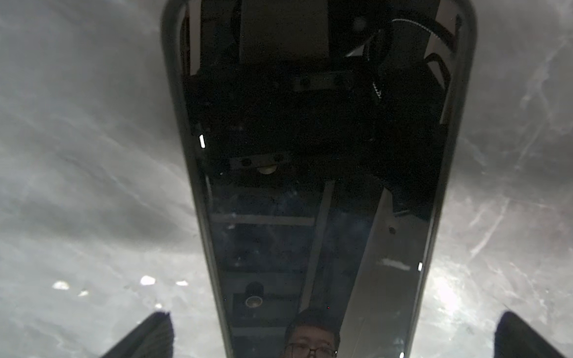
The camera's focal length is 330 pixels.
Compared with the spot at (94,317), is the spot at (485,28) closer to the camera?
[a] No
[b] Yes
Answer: [b]
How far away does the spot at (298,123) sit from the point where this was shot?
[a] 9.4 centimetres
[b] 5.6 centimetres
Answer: [a]
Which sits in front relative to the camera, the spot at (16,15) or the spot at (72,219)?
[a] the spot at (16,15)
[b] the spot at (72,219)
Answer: [a]
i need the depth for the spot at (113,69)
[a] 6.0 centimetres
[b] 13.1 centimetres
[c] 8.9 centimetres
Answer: [c]
